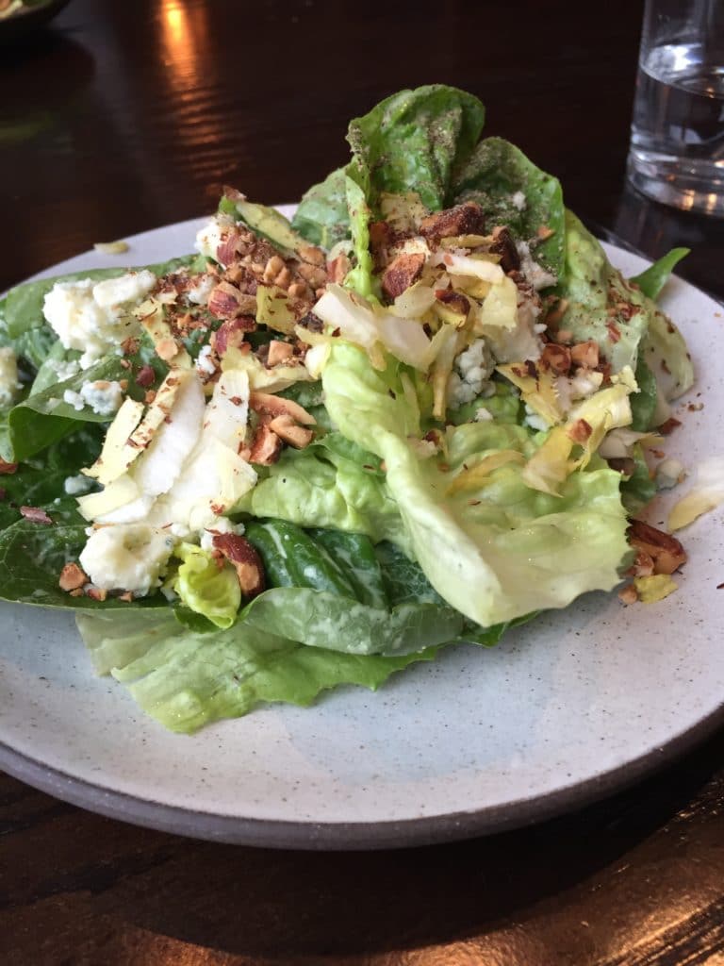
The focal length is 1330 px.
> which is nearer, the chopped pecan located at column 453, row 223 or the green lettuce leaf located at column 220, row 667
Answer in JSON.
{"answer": "green lettuce leaf"}
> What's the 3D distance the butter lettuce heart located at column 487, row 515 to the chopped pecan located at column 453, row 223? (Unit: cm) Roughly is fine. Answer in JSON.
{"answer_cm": 10}
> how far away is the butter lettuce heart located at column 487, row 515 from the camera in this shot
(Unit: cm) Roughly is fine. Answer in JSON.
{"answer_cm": 36}
